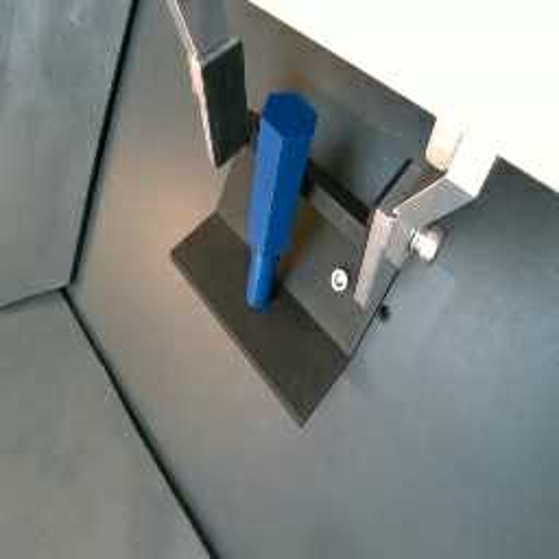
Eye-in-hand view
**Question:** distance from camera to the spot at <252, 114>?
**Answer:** 19.4 cm

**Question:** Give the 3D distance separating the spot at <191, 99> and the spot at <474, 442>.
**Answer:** 24.8 cm

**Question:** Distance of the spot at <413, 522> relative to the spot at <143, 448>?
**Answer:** 22.7 cm

